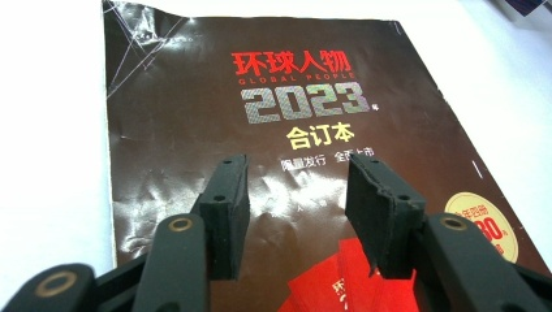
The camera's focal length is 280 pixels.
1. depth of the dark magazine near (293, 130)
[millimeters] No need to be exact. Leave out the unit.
152
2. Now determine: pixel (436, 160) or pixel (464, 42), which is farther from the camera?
pixel (464, 42)
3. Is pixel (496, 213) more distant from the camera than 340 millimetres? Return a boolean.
false
